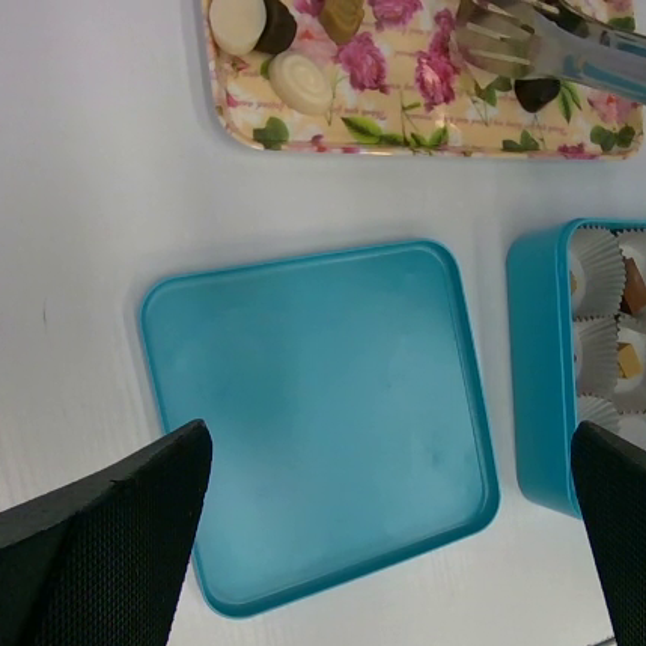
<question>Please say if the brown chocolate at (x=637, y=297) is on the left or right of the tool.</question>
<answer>right</answer>
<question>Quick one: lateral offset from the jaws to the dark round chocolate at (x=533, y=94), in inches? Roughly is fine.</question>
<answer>right 4 inches</answer>
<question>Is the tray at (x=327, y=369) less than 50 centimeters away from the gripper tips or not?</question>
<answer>yep</answer>
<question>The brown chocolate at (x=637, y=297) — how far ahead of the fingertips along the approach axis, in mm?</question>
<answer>220 millimeters</answer>
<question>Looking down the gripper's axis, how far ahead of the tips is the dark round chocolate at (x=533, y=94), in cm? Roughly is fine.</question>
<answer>30 centimeters</answer>
